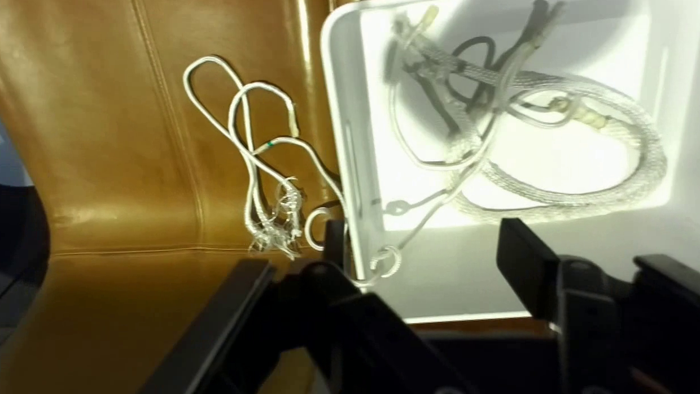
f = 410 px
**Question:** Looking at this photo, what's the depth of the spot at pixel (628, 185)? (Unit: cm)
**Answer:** Approximately 48.1 cm.

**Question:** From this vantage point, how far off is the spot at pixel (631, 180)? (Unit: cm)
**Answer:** Estimated at 47.8 cm.

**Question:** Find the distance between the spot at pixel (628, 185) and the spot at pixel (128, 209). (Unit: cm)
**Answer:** Approximately 63.5 cm.

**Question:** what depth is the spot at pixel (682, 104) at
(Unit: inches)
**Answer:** I'd estimate 17.6 in.

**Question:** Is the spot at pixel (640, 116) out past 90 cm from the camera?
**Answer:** Nope.

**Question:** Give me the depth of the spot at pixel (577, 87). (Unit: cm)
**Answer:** Looks like 44.3 cm.

